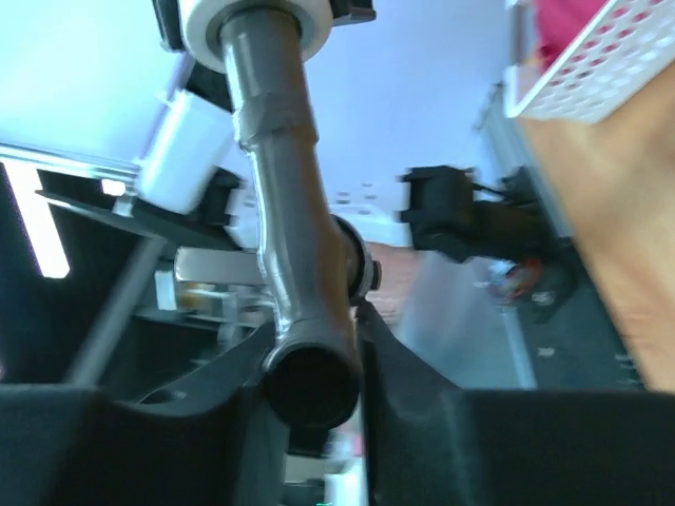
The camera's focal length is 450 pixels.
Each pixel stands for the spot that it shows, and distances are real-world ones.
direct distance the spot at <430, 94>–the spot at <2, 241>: 120.3 in
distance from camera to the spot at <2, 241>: 110.5 in
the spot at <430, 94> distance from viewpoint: 27.9 in
